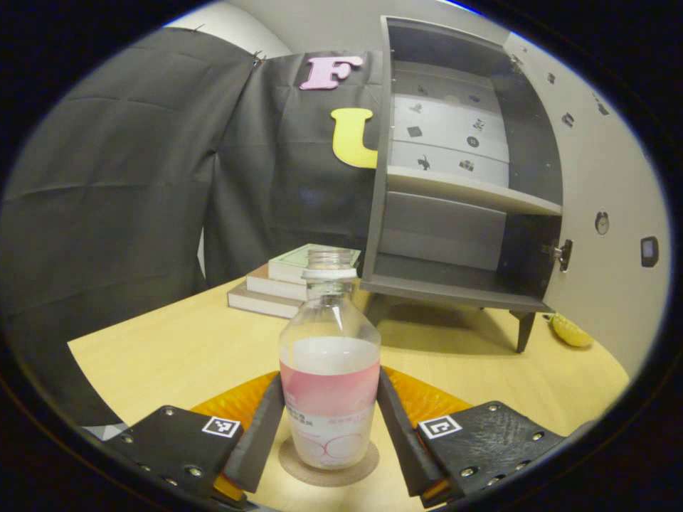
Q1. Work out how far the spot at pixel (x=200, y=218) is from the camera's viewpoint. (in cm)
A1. Depth: 87.7 cm.

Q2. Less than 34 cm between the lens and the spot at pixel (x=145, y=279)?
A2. no

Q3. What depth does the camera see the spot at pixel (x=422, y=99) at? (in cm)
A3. That's 52.7 cm.

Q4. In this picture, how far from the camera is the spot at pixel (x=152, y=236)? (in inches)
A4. Somewhere near 25.6 in.

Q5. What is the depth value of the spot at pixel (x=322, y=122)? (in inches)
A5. Depth: 31.4 in.

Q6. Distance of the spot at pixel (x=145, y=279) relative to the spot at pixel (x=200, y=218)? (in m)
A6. The distance is about 0.401 m.

